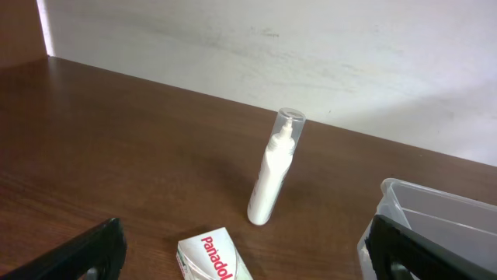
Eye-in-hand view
Is moving up or moving down in the wrist cam view what aims the gripper at the white Panadol box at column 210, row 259? Tell me briefly. Down in the wrist-cam view.
To center the gripper on the white Panadol box, go left or right? Tell me briefly. My answer: left.
Give me the range from the camera to the white spray bottle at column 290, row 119. (Unit: centimeters) Tell me briefly. It's about 25.6cm away.
The gripper needs to line up with the white spray bottle; what side-to-side move does that take? (Unit: centimeters) Tell me briefly. 4.2cm to the right.
